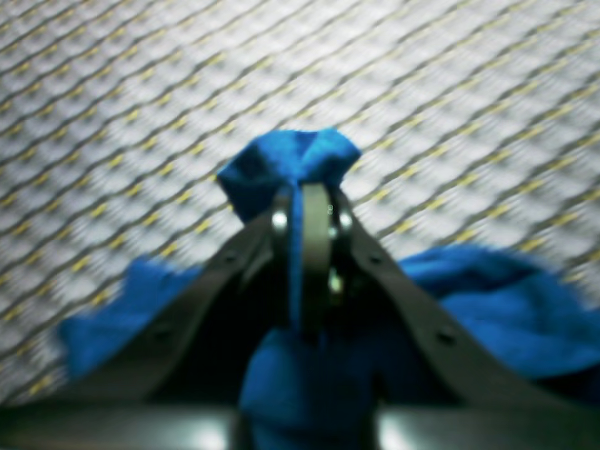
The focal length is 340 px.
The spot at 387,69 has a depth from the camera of 258 mm.
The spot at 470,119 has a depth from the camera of 239 mm.
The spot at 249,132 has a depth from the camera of 253 mm.
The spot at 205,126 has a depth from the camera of 258 mm.
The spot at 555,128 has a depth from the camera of 230 mm.
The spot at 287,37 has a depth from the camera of 277 mm.
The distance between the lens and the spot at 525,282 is 184 mm.
